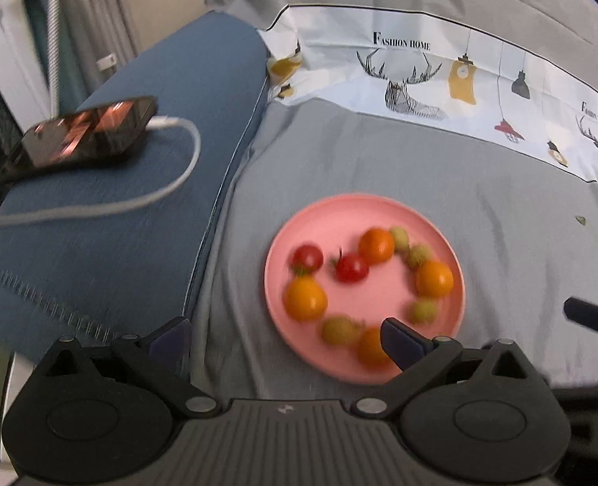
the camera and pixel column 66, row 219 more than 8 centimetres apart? yep
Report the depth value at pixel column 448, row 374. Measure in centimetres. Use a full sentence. From the viewpoint of this photo, pixel column 448, row 374 is 8 centimetres away.
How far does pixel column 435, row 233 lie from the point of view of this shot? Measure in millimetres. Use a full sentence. Pixel column 435, row 233 lies at roughly 294 millimetres from the camera.
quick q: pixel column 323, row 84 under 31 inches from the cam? yep
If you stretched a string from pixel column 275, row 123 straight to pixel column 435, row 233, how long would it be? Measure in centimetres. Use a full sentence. Measured in 3D, the distance from pixel column 275, row 123 to pixel column 435, row 233 is 29 centimetres.
